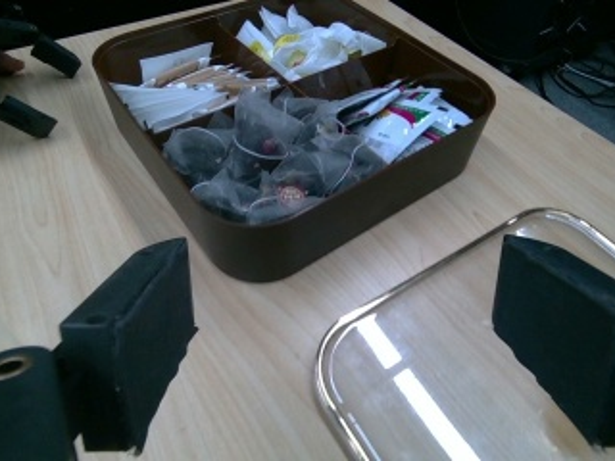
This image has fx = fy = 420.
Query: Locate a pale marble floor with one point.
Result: The camera can't see the pale marble floor from here.
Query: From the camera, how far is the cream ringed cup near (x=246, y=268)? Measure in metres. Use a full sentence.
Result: I can't see the cream ringed cup here.
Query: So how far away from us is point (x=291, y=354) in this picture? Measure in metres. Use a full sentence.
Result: The camera is separated from point (x=291, y=354) by 0.256m.
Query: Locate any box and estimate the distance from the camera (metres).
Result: (x=352, y=218), 0.286m
